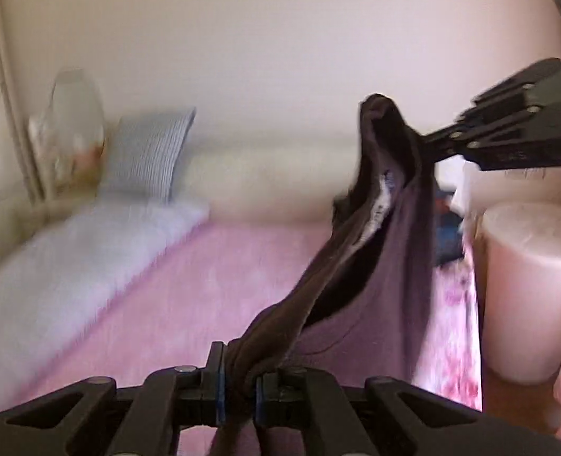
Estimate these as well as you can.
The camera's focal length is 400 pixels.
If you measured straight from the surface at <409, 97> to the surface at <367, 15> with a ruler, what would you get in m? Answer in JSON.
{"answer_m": 0.34}
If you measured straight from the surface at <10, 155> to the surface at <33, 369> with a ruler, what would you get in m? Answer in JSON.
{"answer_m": 1.47}
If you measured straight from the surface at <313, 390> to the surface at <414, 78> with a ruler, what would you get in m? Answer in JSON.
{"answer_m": 1.45}
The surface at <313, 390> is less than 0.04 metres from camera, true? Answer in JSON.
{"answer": false}
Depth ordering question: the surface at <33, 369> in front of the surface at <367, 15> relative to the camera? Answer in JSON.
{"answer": true}
